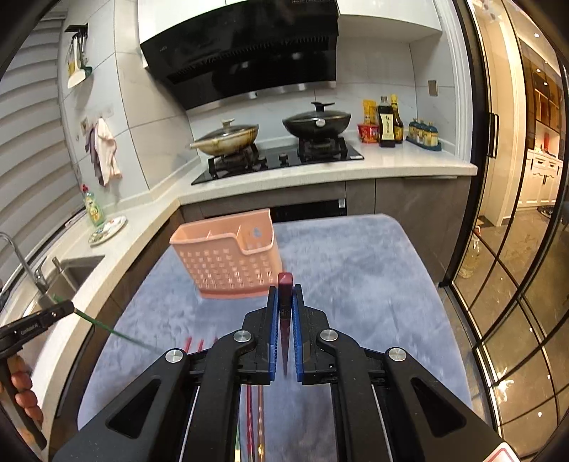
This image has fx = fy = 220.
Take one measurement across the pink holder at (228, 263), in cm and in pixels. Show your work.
Physical size ≈ 16.1 cm
Edges: (219, 216), (234, 298)
Size in the image = √((234 − 219)² + (298 − 216)²) = 83 px
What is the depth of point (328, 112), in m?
0.850
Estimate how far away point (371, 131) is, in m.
1.004
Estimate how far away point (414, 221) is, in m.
0.856
